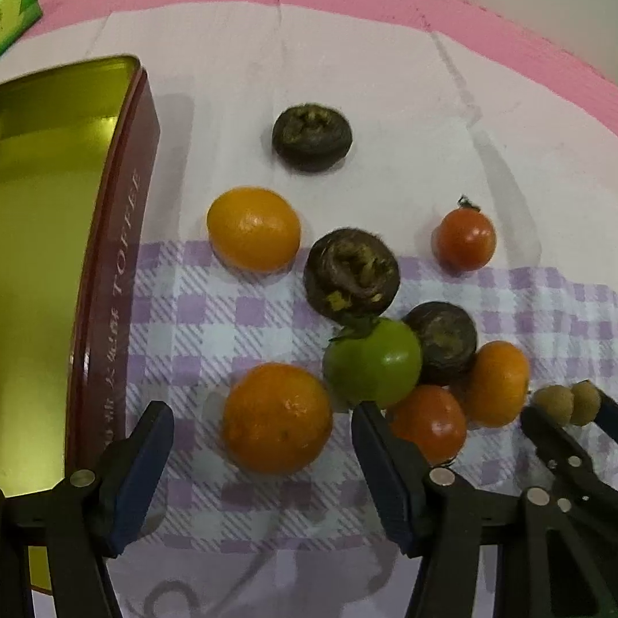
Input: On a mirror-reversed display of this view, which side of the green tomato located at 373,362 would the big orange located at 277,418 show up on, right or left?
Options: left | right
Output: right
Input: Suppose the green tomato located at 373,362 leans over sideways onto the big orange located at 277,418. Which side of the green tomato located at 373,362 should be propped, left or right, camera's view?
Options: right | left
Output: left
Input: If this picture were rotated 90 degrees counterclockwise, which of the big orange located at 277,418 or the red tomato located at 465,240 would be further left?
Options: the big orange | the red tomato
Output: the red tomato
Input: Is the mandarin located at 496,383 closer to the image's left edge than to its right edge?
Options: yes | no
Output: no
